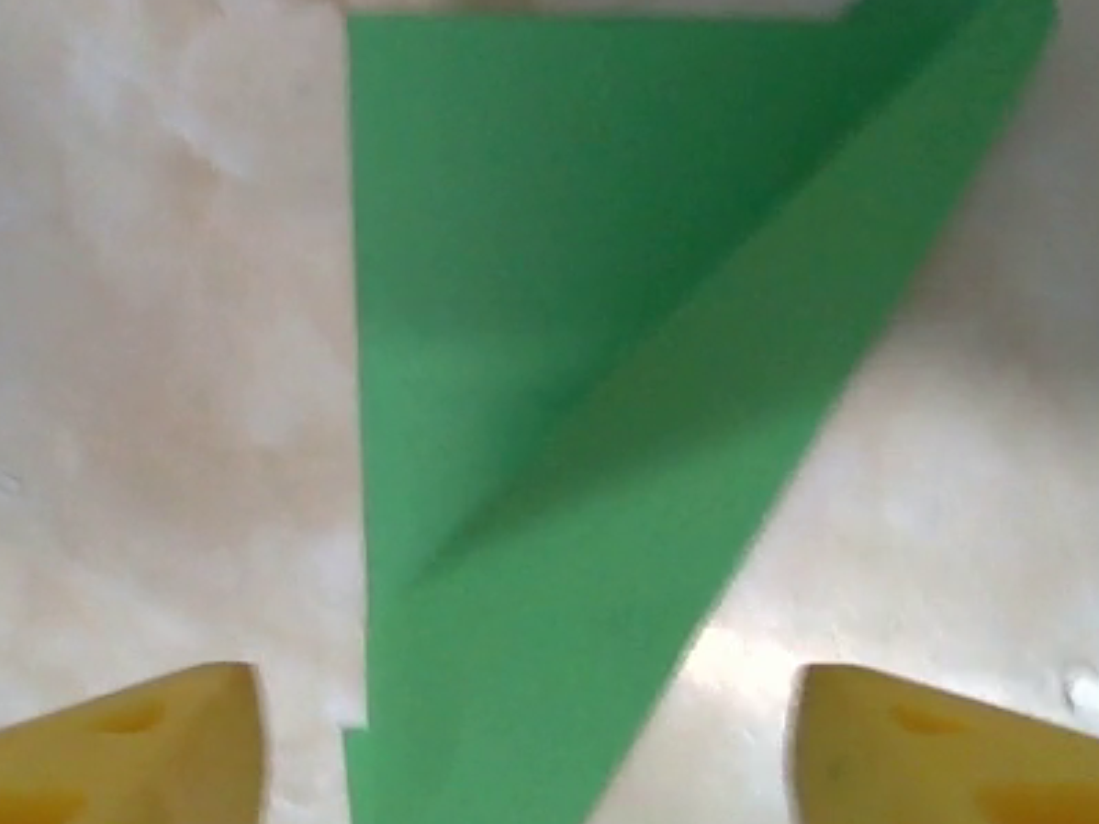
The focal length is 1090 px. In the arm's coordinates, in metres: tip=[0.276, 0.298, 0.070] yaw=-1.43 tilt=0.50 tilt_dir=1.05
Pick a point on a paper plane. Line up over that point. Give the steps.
Paper plane: at (610, 354)
Where the gripper would land: (675, 538)
Error right in the picture ≈ -0.008 m
Error up in the picture ≈ 0.023 m
Picture right, in the arm's axes = (cos(yaw), sin(yaw)) = (cos(-1.43), sin(-1.43)) = (0.140, -0.990)
Picture up, in the arm's axes = (-sin(yaw), cos(yaw)) = (0.990, 0.140)
Move = error right * picture right + error up * picture up = -0.008 * (0.140, -0.990) + 0.023 * (0.990, 0.140) = (0.022, 0.011) m
New position = tip + move = (0.276, 0.298) + (0.022, 0.011) = (0.298, 0.309) m
Distance to move = sqrt(0.022^2 + 0.011^2) = 0.025 m
Lined up before moving (within 0.02 m)? 0.025 >= 0.02, so no
